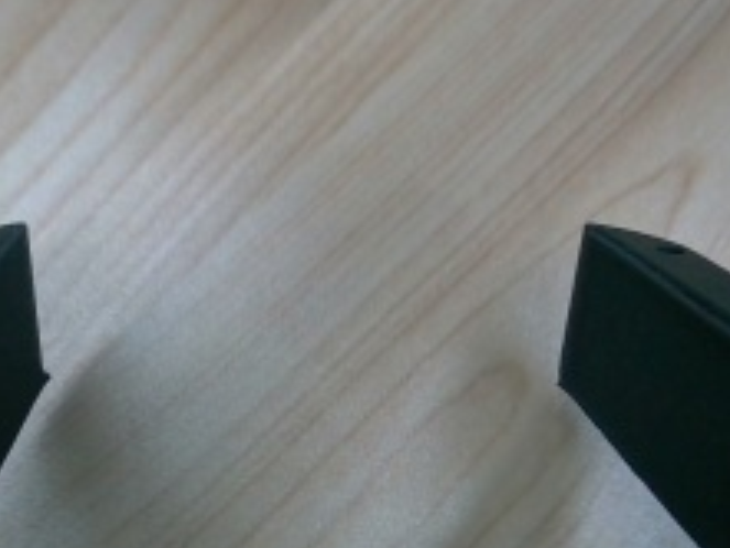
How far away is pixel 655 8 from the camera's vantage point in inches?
5.77

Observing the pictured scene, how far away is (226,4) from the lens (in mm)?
137

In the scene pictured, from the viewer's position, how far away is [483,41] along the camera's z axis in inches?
5.48

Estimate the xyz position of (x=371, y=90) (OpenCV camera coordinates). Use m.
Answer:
(0.001, -0.033, 0.132)

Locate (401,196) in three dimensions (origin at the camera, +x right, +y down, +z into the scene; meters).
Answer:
(0.006, -0.013, 0.124)

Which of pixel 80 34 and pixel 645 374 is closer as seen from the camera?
pixel 645 374

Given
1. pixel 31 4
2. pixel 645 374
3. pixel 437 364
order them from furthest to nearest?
1. pixel 31 4
2. pixel 437 364
3. pixel 645 374

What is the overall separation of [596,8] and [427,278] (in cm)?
6.8

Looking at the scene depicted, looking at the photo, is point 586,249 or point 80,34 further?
point 80,34

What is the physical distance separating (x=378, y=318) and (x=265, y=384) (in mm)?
20

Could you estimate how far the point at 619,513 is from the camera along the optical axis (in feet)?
0.351

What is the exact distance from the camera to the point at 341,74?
13.3 cm

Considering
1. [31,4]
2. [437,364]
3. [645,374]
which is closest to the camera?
[645,374]

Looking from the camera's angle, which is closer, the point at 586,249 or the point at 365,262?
the point at 586,249

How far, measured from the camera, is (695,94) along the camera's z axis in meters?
0.138

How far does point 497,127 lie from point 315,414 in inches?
2.40

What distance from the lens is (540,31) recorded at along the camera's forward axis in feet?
0.464

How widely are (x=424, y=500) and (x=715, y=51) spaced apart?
3.93 inches

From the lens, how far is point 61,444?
10.1cm

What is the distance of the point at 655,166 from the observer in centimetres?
13.1

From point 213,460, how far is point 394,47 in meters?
0.082

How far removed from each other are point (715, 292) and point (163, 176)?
0.083 meters

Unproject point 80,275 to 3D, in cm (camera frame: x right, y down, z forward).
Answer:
(-4.6, 0.0, 11.2)
